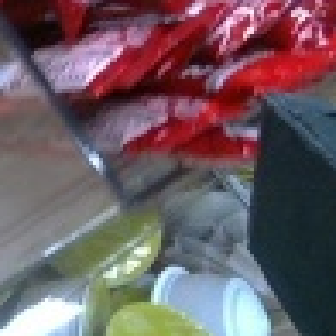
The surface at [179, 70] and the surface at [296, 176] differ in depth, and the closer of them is the surface at [296, 176].
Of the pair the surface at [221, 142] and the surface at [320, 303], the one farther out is the surface at [221, 142].
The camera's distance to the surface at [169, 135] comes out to 14.2 cm.
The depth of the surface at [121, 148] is 14.4 cm.
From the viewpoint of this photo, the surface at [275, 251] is 9.9 cm away.
